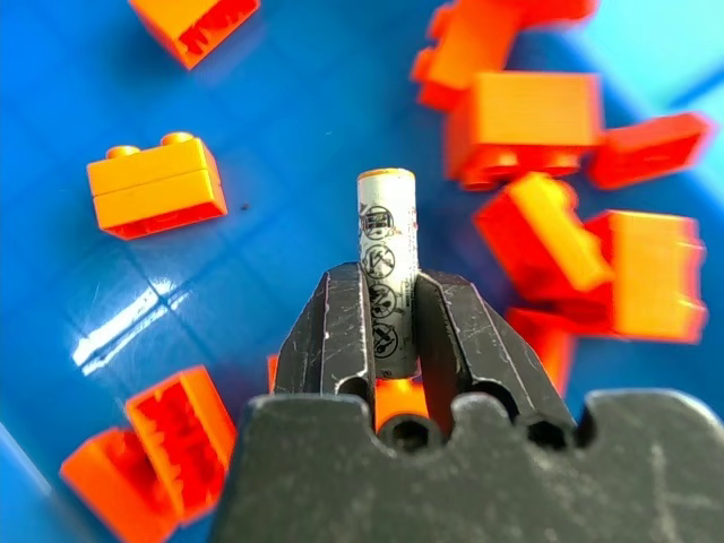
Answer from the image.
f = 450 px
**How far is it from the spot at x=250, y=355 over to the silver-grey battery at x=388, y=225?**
about 6.6 centimetres

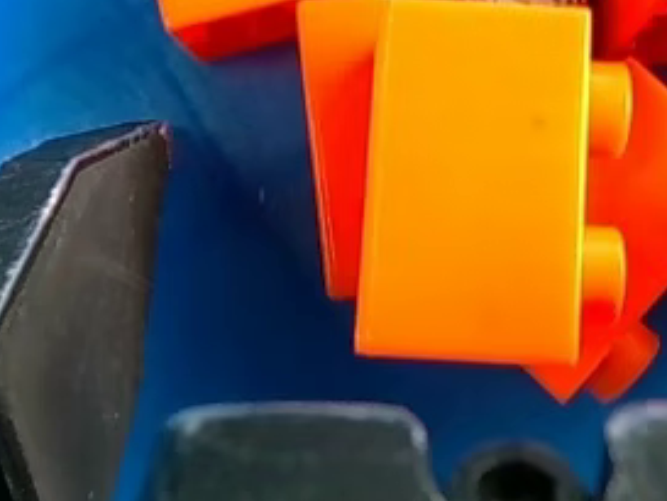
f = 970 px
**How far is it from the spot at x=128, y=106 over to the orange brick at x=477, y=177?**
about 5.2 centimetres

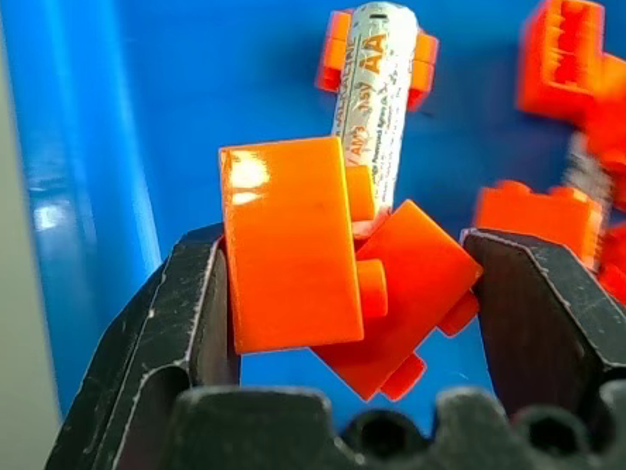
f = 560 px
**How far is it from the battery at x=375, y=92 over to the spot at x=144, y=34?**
about 7.6 centimetres

